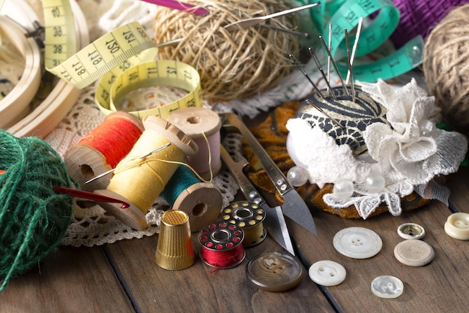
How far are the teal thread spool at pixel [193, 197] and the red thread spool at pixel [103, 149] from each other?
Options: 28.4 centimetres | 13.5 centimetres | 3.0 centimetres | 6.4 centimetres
6.4 centimetres
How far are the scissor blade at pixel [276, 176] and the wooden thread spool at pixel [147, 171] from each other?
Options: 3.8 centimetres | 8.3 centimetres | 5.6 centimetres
8.3 centimetres
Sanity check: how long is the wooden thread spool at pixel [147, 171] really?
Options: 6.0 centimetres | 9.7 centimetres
6.0 centimetres
